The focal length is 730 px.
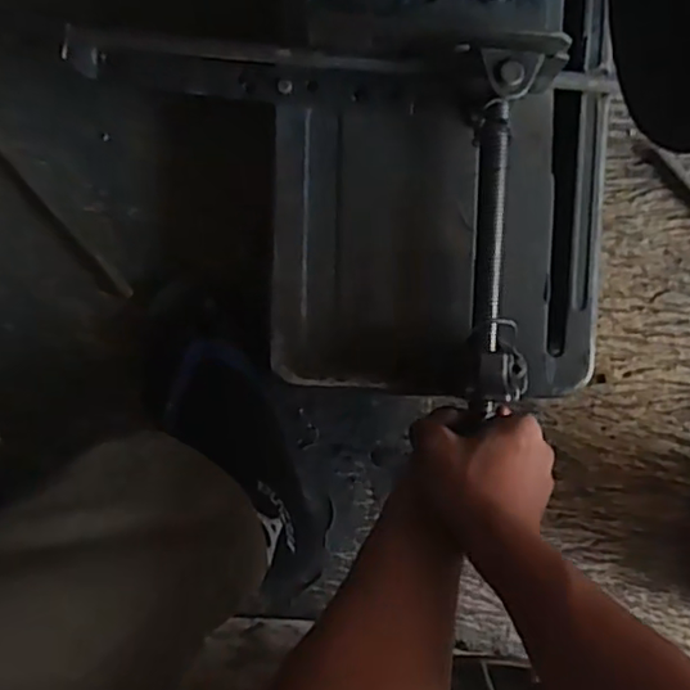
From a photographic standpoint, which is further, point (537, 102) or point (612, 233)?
point (612, 233)

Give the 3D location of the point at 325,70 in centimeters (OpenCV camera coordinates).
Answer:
(-1.4, -19.7, 55.1)

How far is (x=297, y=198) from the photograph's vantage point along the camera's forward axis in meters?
0.565

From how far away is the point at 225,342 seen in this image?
59.4cm

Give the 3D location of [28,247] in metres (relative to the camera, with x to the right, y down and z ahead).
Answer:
(-0.264, -0.080, 0.622)

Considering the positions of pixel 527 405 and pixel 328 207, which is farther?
pixel 527 405

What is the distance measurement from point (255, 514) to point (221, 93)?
0.312m

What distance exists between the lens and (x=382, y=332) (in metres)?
0.566

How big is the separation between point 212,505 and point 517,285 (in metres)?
0.284

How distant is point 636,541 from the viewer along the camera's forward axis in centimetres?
64.0

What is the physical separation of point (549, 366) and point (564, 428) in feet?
0.310

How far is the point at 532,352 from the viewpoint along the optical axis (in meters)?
0.566

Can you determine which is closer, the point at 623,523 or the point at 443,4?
the point at 443,4

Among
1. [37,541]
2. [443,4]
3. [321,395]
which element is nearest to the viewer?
[37,541]

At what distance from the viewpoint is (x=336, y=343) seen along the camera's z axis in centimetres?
56.7

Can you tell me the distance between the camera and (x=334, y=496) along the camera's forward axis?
2.082 ft

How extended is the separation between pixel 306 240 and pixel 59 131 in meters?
0.236

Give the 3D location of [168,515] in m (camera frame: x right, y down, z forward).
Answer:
(-0.104, 0.102, 0.425)

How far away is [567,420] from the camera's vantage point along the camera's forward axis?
2.074ft

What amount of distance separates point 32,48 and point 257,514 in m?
0.432

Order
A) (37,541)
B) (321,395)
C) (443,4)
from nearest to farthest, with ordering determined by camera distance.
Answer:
(37,541) < (443,4) < (321,395)

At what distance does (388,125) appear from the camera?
1.820 ft

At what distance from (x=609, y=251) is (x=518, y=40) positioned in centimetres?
20.5
